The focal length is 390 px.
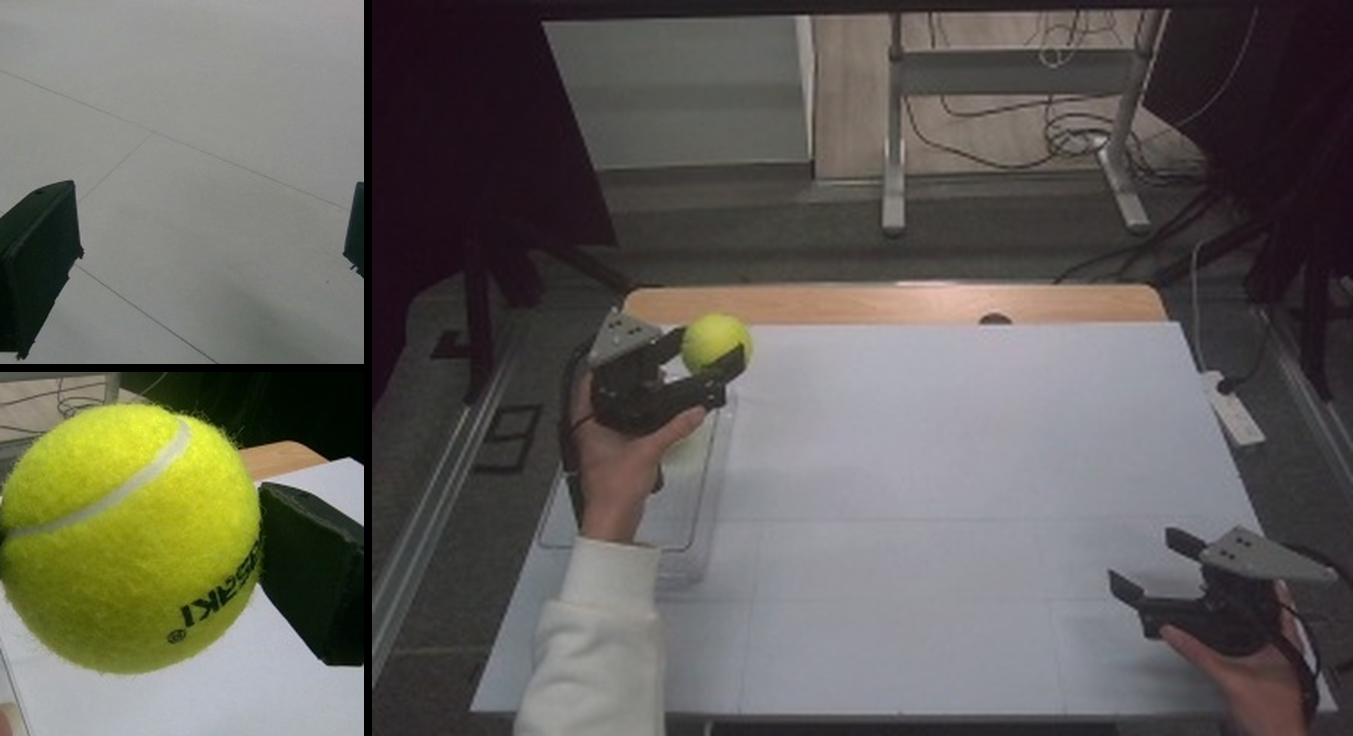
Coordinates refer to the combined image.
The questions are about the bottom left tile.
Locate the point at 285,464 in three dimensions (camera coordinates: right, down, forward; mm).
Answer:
(160, -142, 662)

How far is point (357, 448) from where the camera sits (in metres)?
1.44

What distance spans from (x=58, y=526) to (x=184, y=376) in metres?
1.99

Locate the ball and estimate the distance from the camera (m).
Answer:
(128,536), 0.067 m

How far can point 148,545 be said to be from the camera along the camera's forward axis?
2.68 inches

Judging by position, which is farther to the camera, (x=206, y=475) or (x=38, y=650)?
(x=38, y=650)

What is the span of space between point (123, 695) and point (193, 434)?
0.785ft

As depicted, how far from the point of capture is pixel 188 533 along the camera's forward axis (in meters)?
0.07

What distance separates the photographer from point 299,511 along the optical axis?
9.3 cm

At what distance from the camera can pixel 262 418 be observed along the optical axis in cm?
165.6

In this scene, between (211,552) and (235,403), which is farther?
(235,403)

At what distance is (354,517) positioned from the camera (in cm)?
54.3

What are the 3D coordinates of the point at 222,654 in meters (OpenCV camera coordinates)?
(0.031, 0.081, 0.330)

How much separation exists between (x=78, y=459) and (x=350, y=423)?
153.2 cm

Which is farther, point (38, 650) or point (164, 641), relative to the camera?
point (38, 650)

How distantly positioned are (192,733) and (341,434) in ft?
4.63

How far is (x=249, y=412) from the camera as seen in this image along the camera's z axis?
5.468ft

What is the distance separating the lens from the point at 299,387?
150.3 centimetres
